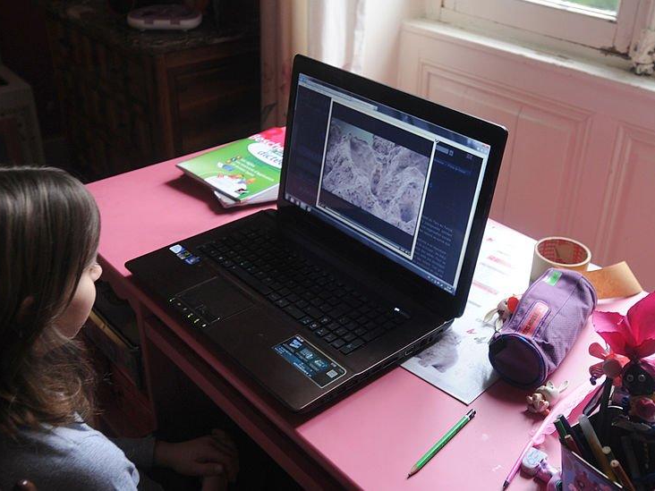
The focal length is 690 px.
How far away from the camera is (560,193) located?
1720 millimetres

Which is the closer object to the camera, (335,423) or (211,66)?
(335,423)

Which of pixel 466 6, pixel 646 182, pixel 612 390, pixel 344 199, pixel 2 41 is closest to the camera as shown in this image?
pixel 612 390

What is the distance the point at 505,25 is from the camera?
1768 millimetres

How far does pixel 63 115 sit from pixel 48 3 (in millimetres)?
450

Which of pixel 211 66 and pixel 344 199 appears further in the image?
pixel 211 66

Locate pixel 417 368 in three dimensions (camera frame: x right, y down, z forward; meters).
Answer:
(0.12, 0.16, 0.91)

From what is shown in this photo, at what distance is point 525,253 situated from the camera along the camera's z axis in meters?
1.17

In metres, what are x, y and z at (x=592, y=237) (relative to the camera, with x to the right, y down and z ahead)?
(0.64, -0.02, 1.68)

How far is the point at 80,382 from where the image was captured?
88cm

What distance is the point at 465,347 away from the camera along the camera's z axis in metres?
0.95

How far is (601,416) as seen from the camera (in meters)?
0.71

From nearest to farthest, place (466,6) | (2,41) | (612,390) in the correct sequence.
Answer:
1. (612,390)
2. (466,6)
3. (2,41)

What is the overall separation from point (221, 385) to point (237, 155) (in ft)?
1.89

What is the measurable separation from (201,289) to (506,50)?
1.05 metres

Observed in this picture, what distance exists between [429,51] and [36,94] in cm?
184

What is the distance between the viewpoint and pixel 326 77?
1.06 meters

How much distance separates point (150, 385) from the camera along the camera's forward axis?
1.24 meters

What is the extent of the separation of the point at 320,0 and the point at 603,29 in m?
0.67

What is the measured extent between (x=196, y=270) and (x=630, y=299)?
66 centimetres

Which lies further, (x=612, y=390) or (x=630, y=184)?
(x=630, y=184)

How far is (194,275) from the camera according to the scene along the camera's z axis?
3.47 feet

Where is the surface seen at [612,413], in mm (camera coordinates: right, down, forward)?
(288, 170, 706)
